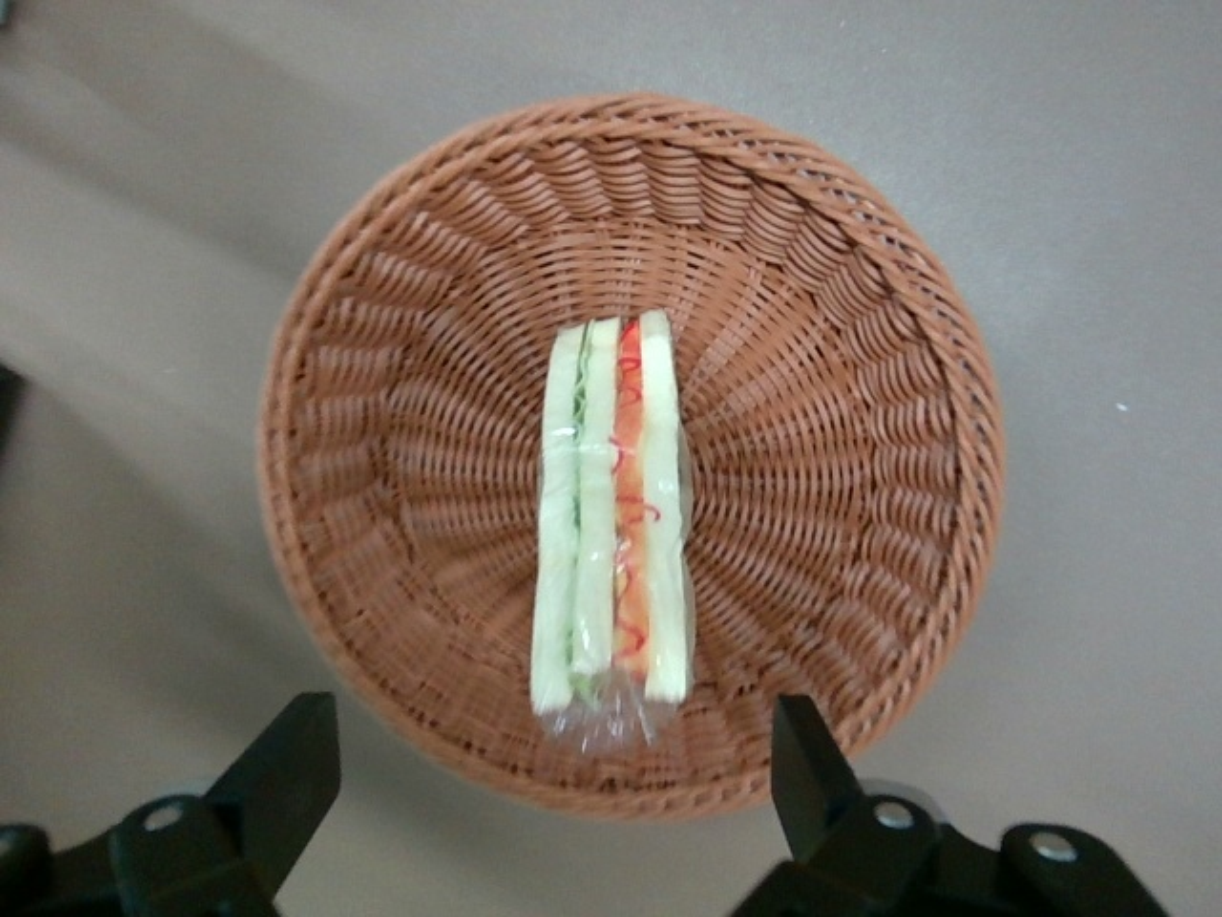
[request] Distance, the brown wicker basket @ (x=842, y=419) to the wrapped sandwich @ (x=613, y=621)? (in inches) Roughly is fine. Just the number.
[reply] 5
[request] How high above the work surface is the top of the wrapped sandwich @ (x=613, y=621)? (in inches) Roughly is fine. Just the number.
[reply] 5
